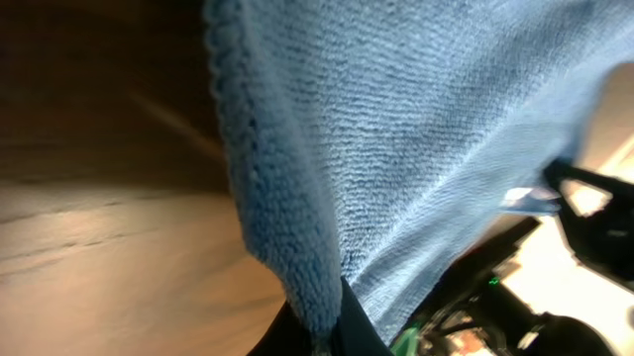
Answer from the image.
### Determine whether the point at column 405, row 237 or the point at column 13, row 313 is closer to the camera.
the point at column 13, row 313

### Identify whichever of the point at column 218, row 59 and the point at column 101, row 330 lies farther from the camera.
the point at column 101, row 330

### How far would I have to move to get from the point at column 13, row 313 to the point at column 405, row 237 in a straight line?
15.5 cm

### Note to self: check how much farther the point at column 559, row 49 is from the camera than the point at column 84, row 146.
9.3 cm

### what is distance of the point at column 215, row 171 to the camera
8.0 cm

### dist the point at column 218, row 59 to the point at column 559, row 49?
16.5 cm

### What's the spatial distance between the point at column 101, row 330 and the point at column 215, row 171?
6.2 cm

